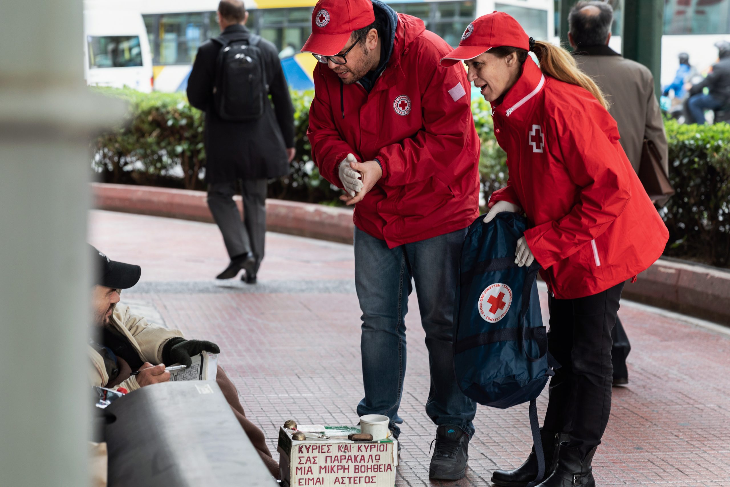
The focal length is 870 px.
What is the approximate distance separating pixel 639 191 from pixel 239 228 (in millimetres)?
4482

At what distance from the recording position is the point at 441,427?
339 centimetres

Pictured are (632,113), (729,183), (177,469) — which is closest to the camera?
(177,469)

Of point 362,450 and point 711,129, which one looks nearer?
point 362,450

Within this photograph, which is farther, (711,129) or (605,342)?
(711,129)

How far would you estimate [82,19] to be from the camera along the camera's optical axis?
849 mm

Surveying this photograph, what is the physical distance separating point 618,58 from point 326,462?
2.69 metres

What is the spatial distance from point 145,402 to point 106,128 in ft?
4.69

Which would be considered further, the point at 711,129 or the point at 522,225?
the point at 711,129

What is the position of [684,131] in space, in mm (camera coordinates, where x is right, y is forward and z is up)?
(2602, 7113, 914)

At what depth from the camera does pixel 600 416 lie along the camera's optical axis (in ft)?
10.0

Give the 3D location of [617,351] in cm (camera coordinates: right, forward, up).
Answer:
(130, 451, -56)

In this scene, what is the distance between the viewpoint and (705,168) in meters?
6.69

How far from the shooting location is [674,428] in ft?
13.0

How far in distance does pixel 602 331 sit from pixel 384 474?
2.92 ft

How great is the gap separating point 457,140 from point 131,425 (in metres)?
1.62

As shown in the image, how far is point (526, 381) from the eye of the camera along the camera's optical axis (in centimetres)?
295

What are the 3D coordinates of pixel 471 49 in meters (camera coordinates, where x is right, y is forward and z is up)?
(0.35, 2.90, 0.64)

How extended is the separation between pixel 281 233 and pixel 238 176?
307 cm

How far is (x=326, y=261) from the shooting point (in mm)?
8359

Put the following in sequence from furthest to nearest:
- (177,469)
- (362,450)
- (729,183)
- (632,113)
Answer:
1. (729,183)
2. (632,113)
3. (362,450)
4. (177,469)

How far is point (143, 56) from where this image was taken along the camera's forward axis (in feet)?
68.4

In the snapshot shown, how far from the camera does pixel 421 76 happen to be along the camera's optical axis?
10.4 ft
